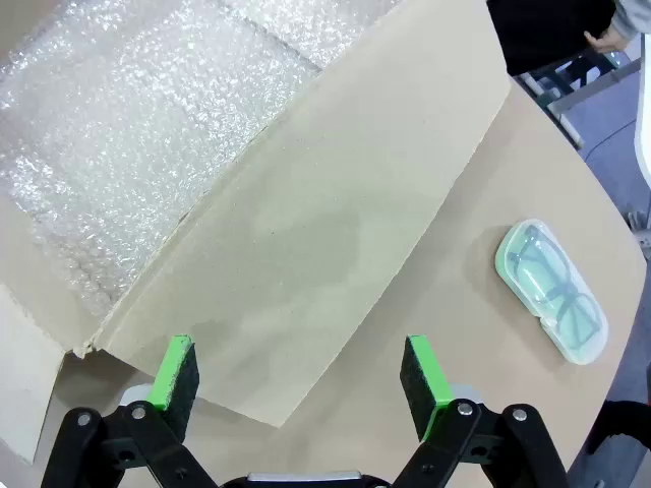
The spot at pixel (275, 135) lies at roughly 0.153 meters from the camera.
The camera's distance to the spot at pixel (146, 288) comes out to 0.134 meters.
Looking at the spot at pixel (26, 93) and the spot at pixel (285, 151), what sits nearer the lens is the spot at pixel (285, 151).
Comparing how far the spot at pixel (604, 391) and the spot at pixel (409, 286) are from the camera, the nearer is the spot at pixel (409, 286).
Seen from the camera, the spot at pixel (71, 378) lies at a depth of 0.202 meters.
In the real scene, the spot at pixel (604, 391) and the spot at pixel (275, 135) are separated by 0.449 meters, point to point.
The direct distance between the spot at pixel (26, 93) and the spot at pixel (409, 286) works out to 0.337 meters.
